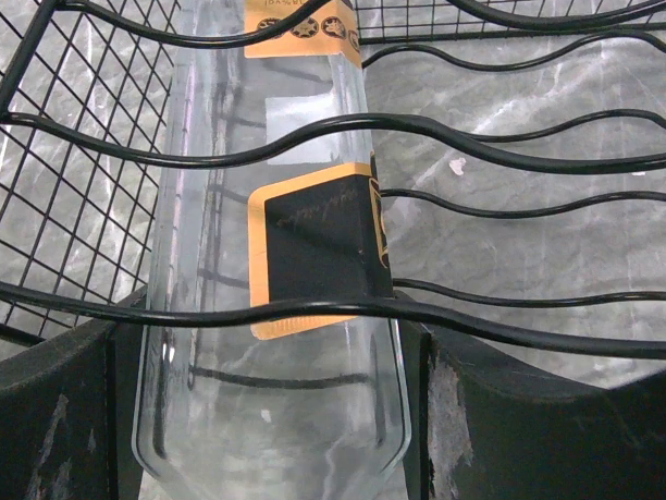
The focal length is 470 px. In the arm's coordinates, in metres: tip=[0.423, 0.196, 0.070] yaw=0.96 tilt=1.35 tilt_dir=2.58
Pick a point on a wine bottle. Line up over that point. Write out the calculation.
Wine bottle: pixel (274, 365)
Where the gripper would land: (278, 303)
Offset right in the picture ~ 0.005 m
Offset up in the picture ~ -0.025 m
Picture right, in the arm's axes = (cos(yaw), sin(yaw)) = (cos(0.96), sin(0.96)) = (0.574, 0.819)
Picture up, in the arm's axes = (-sin(yaw), cos(yaw)) = (-0.819, 0.574)
Move = offset right * picture right + offset up * picture up = 0.005 * (0.574, 0.819) + (-0.025) * (-0.819, 0.574) = (0.023, -0.010) m
Goal = tip + move = (0.423, 0.196) + (0.023, -0.010) = (0.446, 0.186) m
Length of the move = sqrt(0.023**2 + (-0.010)**2) = 0.025 m
Lined up before moving (within 0.02 m)? 0.025 >= 0.02, so no
